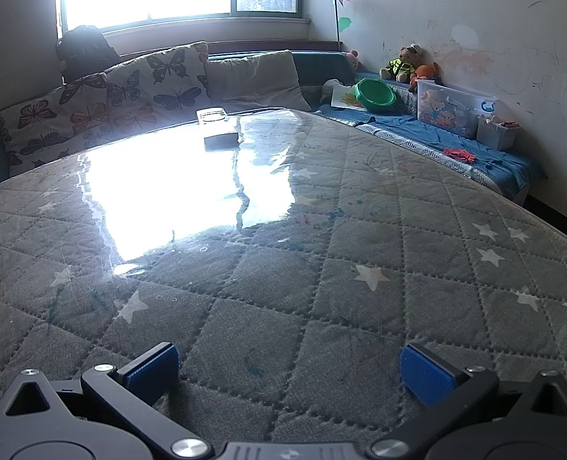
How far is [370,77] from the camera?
7.951 feet

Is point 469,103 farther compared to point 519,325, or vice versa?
point 469,103

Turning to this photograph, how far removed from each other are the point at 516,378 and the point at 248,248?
6.62 inches

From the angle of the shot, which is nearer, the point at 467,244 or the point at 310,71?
the point at 467,244

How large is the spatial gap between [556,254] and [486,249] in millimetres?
71

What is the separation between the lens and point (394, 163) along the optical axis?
353mm

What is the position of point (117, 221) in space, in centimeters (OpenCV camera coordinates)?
(-12.9, -0.8, 24.4)

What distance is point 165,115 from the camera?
66.89 inches

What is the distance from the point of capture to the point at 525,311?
15.7 cm

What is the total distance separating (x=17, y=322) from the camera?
14.8 cm

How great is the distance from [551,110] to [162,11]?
2.871 meters

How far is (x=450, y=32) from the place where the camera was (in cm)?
170.5

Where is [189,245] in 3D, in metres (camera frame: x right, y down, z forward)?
(-0.060, 0.010, 0.214)

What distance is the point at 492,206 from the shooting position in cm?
27.0

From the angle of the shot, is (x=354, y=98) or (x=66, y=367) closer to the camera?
(x=66, y=367)

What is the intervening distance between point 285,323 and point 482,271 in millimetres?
130

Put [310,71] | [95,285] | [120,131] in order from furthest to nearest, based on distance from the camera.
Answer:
1. [310,71]
2. [120,131]
3. [95,285]

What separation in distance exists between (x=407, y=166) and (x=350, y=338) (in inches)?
9.88

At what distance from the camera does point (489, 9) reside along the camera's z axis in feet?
4.614

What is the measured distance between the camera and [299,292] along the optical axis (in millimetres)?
176

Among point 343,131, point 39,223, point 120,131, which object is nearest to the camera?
point 39,223

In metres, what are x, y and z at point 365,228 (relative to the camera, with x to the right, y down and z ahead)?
(0.057, -0.002, 0.232)

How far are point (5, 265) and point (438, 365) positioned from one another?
282mm
